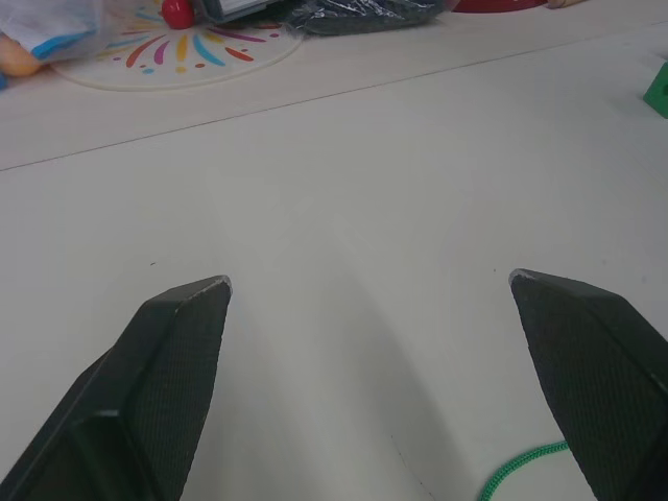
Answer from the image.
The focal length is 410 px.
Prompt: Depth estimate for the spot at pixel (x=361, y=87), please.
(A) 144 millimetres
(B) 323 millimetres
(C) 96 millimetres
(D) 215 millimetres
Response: (B)

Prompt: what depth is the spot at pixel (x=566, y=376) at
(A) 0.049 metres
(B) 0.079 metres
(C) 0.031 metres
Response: (B)

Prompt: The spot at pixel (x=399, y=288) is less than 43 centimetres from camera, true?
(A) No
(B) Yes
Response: (B)

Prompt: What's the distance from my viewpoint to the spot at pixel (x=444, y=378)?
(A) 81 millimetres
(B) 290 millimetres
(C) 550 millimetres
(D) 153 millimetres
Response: (D)

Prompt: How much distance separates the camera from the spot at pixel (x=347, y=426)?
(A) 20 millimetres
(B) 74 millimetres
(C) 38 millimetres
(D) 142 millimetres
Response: (D)

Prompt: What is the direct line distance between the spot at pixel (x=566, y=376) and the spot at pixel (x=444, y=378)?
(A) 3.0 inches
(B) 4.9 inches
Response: (A)

